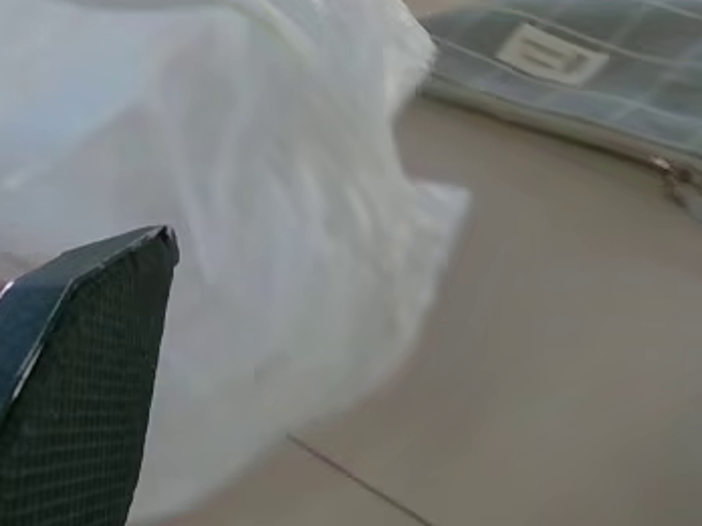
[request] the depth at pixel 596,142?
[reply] 32.3 centimetres.
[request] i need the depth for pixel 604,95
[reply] 33.0 centimetres.
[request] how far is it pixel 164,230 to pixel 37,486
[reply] 4.0 centimetres.
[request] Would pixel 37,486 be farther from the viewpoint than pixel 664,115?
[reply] No.
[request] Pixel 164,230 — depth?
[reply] 9.9 centimetres.
